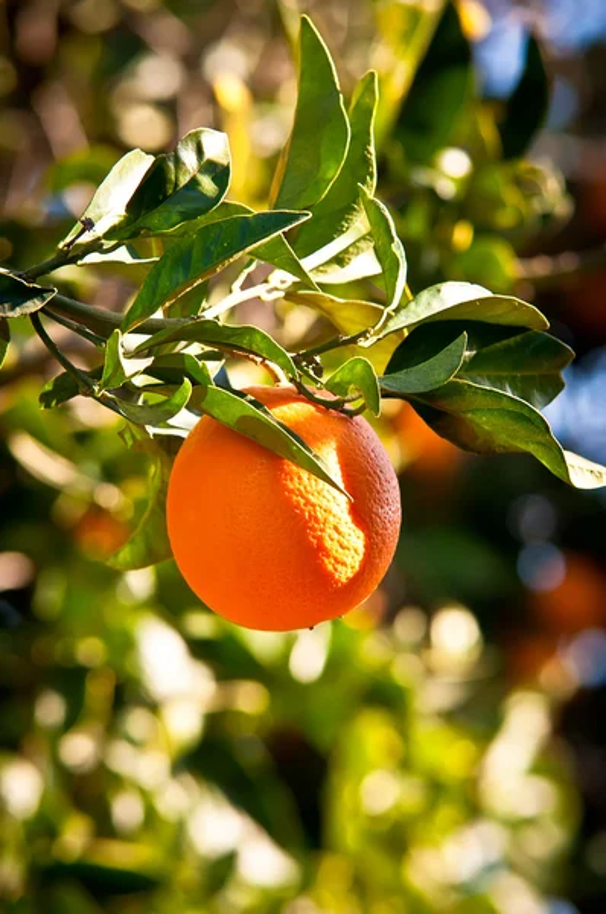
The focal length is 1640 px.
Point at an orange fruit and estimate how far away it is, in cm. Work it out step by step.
Pixel: (283, 517)
Endpoints: (171, 538), (396, 498)
Span in the image = √((396 - 171)² + (538 - 498)²) = 229 px
Real span ≈ 7.2 cm
Depth = focal length · real span / span in the image = 1640 · 7.2 / 229 = 51.6 cm
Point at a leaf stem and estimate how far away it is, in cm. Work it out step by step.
Pixel: (61, 357)
Endpoints: (31, 314), (90, 392)
Span in the image = √((90 - 31)² + (392 - 314)²) = 98 px
Real span ≈ 3.0 cm
Depth = focal length · real span / span in the image = 1640 · 3.0 / 98 = 50.2 cm
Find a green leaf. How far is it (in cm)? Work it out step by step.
Pixel: (312, 128)
Endpoints: (303, 207), (309, 20)
Span in the image = √((309 - 303)² + (207 - 20)²) = 187 px
Real span ≈ 6.4 cm
Depth = focal length · real span / span in the image = 1640 · 6.4 / 187 = 56.1 cm
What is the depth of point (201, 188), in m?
0.51
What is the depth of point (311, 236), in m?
0.58
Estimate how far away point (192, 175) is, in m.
0.51
